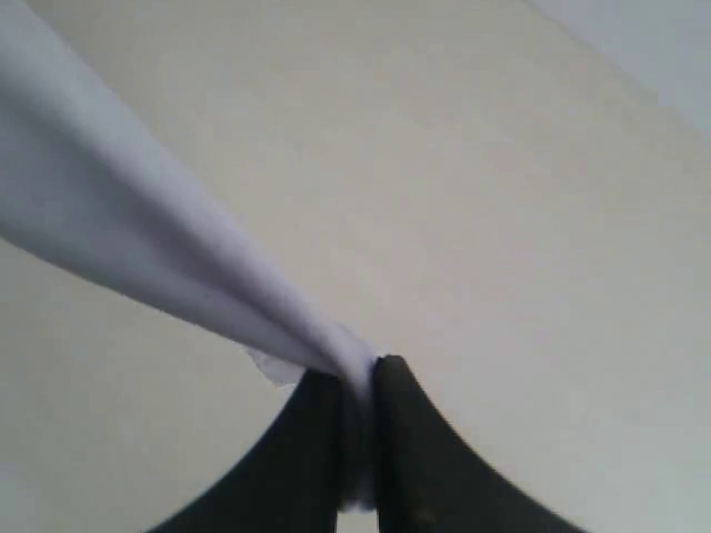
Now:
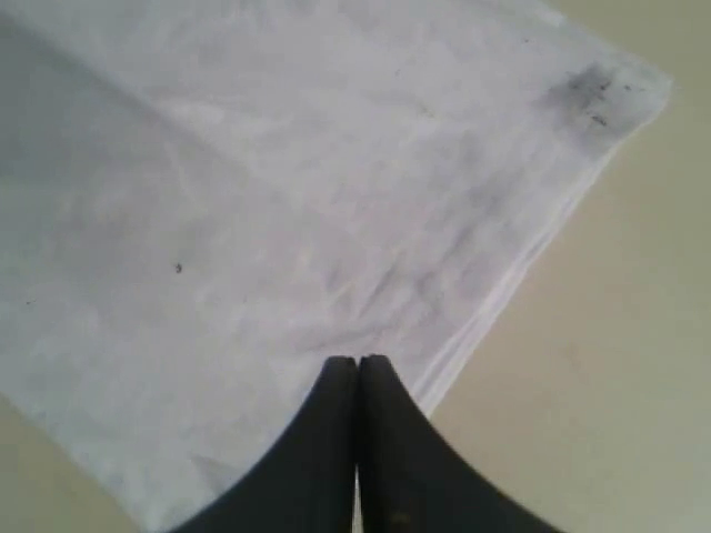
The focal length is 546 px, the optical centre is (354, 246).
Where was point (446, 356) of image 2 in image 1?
[461, 267]
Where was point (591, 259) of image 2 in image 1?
[532, 236]
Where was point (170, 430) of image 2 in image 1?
[330, 277]
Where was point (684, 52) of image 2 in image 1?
[586, 153]
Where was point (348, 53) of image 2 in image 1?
[435, 123]
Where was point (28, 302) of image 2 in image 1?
[272, 207]
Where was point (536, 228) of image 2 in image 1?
[509, 217]
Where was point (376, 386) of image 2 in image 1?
on the gripper
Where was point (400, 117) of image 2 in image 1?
[455, 156]
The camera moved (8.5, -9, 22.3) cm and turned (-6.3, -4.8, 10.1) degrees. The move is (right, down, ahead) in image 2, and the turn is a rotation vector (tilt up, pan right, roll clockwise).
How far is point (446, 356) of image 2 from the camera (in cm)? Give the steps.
Match in image 1: (461, 267)
Lens distortion: small
Corrected for the turn = (461, 267) rotated by (6.3, 4.8, -10.1) degrees = (506, 183)
Disparity in y = 183 - 356 = -173 px
Pixels from centre = 183 - 246 = -63 px
Depth = (focal length * move down - pixels from centre * move ahead) / disparity = (546 * (-9) - (-63) * 22.3) / (-173) = (-4914 - (-1404.9)) / (-173) = -3509.1 / (-173) = 20.3 cm
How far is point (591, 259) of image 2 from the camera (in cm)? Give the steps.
Match in image 1: (532, 236)
Lens distortion: small
Corrected for the turn = (532, 236) rotated by (6.3, 4.8, -10.1) degrees = (576, 138)
Disparity in y = 138 - 259 = -121 px
Pixels from centre = 138 - 246 = -108 px
Depth = (focal length * move down - pixels from centre * move ahead) / disparity = (546 * (-9) - (-108) * 22.3) / (-121) = (-4914 - (-2408.4)) / (-121) = -2505.6 / (-121) = 20.7 cm
